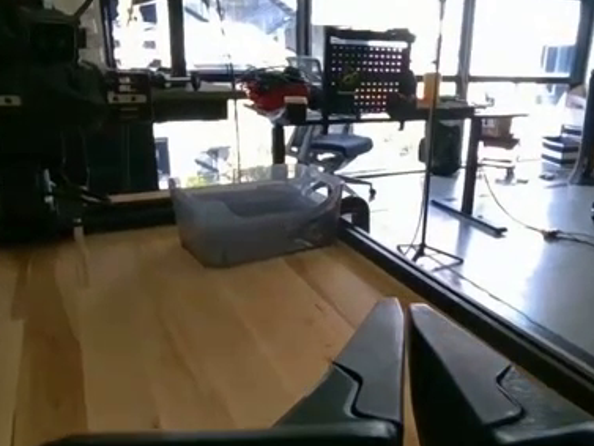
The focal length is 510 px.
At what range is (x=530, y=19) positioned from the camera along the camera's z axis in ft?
15.359

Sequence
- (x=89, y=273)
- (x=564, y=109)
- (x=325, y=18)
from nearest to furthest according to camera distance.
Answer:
(x=89, y=273) < (x=325, y=18) < (x=564, y=109)

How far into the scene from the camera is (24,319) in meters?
0.504

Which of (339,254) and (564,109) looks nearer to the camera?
(339,254)

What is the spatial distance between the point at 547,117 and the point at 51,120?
5.329 metres

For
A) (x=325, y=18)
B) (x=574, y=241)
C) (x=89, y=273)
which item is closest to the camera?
(x=89, y=273)

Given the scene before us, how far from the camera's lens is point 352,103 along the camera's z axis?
258.1 centimetres

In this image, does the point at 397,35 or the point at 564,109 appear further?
the point at 564,109

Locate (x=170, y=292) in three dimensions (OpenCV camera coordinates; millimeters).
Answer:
(-128, 72, 553)

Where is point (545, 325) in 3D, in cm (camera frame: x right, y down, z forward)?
(109.9, 45.3, 213.0)

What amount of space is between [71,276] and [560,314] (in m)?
2.209

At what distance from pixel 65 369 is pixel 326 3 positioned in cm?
390.9

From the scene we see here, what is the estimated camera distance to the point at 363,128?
13.416 feet

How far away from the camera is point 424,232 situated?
9.776ft

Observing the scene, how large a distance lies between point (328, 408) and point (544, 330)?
2.332 meters

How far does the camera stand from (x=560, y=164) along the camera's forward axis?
464.5cm

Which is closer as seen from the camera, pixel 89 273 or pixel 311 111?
pixel 89 273

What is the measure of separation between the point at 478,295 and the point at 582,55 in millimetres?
3848

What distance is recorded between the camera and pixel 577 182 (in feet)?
14.260

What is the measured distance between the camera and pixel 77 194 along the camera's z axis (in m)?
0.754

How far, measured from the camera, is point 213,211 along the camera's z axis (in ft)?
1.948

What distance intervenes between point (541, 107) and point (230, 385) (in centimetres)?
538.7

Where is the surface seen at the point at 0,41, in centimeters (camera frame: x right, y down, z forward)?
(-29.1, -18.0, 55.4)
